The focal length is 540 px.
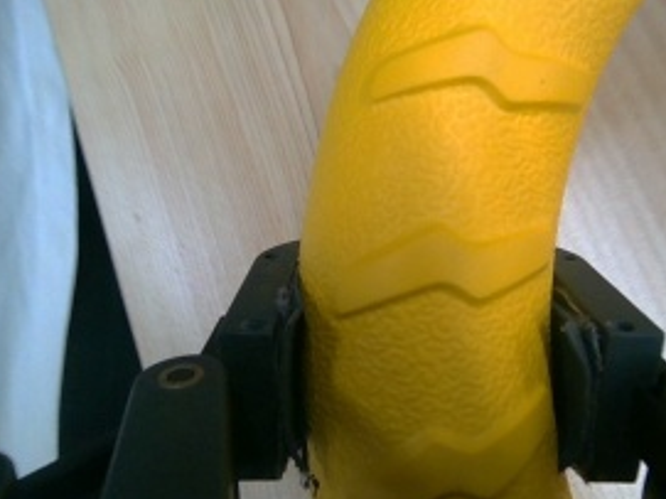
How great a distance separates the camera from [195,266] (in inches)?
7.45

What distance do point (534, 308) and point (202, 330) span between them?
0.134 meters

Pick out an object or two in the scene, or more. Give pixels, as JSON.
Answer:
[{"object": "yellow ring", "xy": [453, 205]}]

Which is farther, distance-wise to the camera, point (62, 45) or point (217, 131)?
point (62, 45)

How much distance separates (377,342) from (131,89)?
174mm

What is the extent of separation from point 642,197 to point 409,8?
0.130m

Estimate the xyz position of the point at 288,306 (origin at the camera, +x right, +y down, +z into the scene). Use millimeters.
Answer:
(-7, 9, 82)

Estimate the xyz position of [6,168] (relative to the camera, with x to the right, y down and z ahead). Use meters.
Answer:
(-0.175, -0.043, 0.298)

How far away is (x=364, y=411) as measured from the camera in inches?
2.99

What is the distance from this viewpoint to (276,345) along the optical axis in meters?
0.075

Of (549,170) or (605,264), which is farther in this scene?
(605,264)

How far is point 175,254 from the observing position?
0.630ft

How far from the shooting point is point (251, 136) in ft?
0.636

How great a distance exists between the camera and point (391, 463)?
7.4 centimetres

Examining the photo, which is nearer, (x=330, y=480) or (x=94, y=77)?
(x=330, y=480)

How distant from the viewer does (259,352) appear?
0.074 metres

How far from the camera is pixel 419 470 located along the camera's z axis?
7.3 cm

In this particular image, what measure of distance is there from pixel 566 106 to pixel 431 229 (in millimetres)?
26
